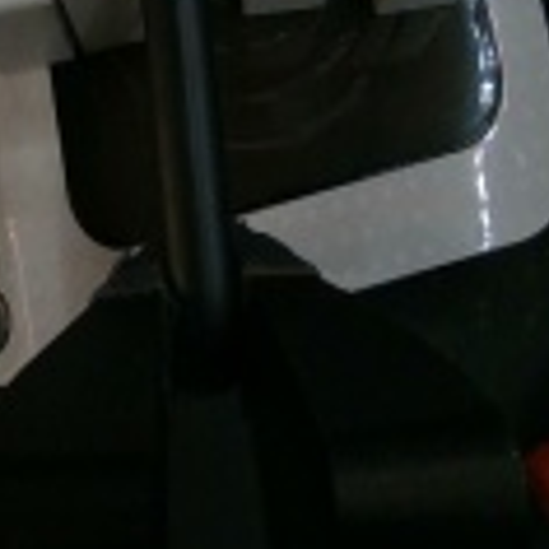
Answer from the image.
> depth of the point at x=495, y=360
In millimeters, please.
223 mm.
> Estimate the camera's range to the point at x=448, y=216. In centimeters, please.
19.7 cm.
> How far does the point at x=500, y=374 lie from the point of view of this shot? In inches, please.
8.8 in.
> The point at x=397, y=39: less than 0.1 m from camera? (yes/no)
No.
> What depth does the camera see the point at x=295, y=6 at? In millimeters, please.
189 mm.
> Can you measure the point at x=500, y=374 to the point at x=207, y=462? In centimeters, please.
8.5 cm.
